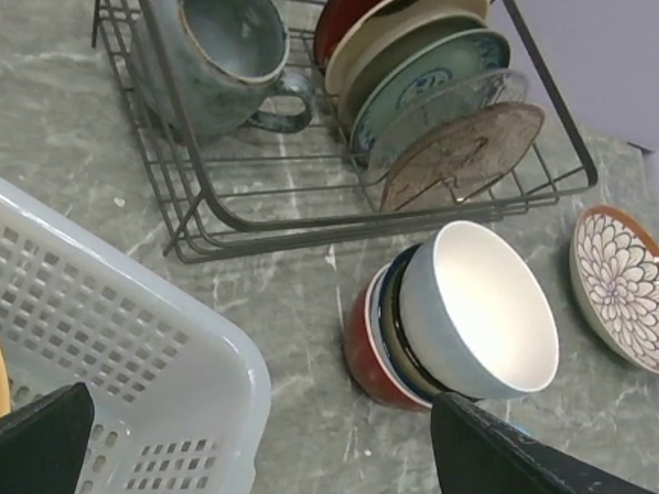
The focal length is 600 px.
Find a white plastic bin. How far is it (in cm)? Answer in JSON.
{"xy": [174, 376], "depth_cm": 32.3}
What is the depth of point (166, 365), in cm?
32.1
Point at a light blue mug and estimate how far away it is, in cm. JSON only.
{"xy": [221, 26], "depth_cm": 39.8}
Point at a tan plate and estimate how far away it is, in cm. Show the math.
Location: (469, 154)
Edges: (383, 191), (541, 126)
Size in the image = √((541 − 383)² + (191 − 126)²) = 171 px
Physical size ≈ 14.1 cm
Distance from the camera = focal length × physical size ÷ size in the image = 600 × 14.1 ÷ 171 = 49.5 cm
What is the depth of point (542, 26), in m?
0.65
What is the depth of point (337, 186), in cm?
51.4
